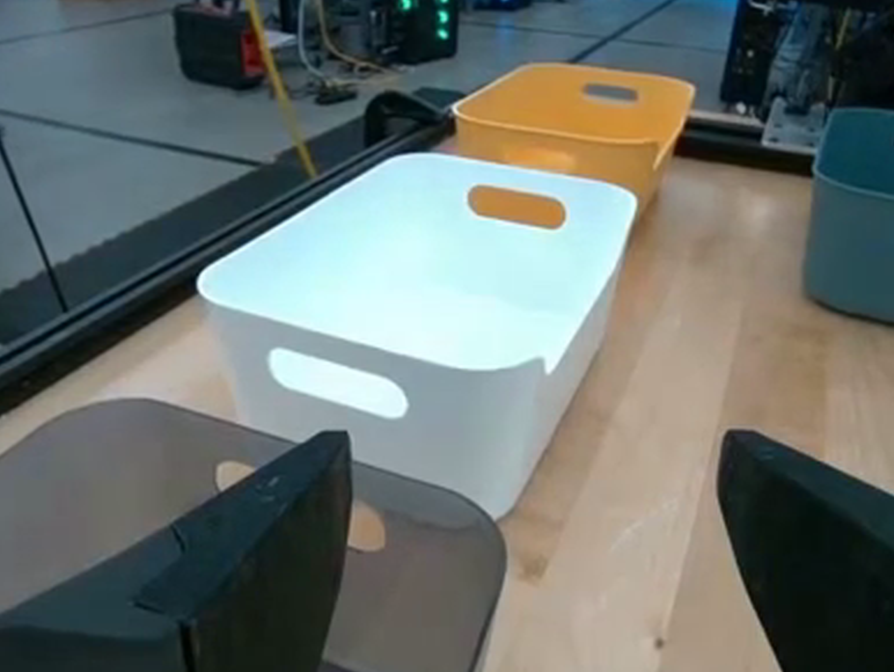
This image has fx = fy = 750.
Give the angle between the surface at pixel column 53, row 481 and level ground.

54°.

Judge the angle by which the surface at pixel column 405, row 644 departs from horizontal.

89°.

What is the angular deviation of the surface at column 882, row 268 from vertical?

2°.

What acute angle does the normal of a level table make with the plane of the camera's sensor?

31°.

